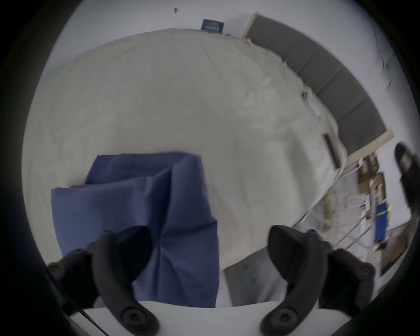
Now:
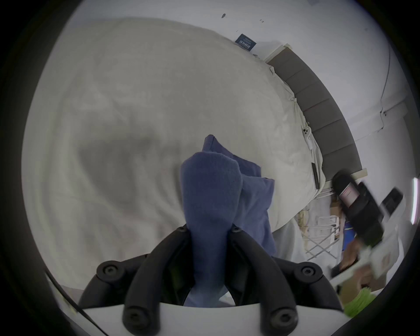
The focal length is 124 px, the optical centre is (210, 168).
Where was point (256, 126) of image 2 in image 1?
[200, 98]
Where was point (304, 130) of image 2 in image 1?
[302, 93]
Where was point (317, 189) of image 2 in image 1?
[339, 168]
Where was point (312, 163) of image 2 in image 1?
[324, 134]
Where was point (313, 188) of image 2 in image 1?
[330, 167]
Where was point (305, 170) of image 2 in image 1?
[314, 145]
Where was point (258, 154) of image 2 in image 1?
[197, 135]
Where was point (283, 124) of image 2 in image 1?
[263, 88]
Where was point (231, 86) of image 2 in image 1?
[165, 66]
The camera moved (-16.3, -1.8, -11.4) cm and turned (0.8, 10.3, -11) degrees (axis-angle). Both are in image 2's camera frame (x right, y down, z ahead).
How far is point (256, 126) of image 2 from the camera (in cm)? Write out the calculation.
Same point in image 1: (200, 98)
Lens distortion: too large to triangulate
Estimated depth ≈ 32.5 cm
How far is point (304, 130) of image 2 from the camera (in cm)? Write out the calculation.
Same point in image 1: (302, 93)
Lens distortion: too large to triangulate
Estimated depth ≈ 56.4 cm
